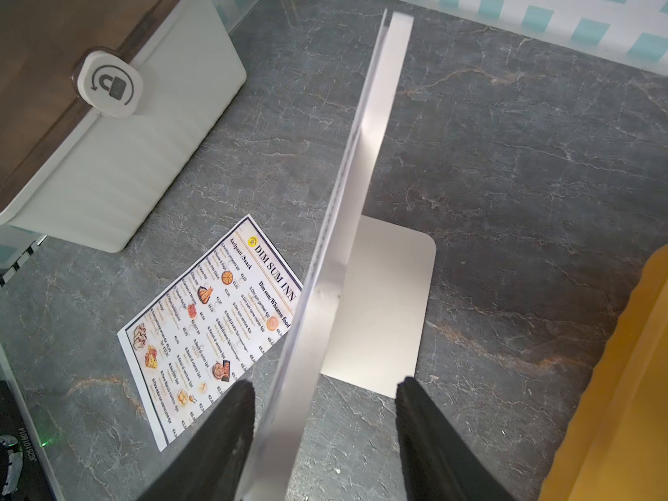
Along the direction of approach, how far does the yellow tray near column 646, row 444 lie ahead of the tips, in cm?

6.2

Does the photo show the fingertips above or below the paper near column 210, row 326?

below

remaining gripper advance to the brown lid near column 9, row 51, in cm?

19.8

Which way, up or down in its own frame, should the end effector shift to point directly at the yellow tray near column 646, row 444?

down

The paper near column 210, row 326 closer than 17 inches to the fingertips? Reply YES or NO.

YES

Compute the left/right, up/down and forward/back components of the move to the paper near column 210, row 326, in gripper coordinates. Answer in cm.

13.1 to the left; 13.2 down; 18.0 forward

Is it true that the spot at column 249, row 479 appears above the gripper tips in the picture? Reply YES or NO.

NO

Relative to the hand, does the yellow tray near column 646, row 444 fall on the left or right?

right

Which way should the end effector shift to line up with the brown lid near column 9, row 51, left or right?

left

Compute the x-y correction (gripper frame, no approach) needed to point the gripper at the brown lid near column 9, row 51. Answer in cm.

25.3 to the left; 11.6 up

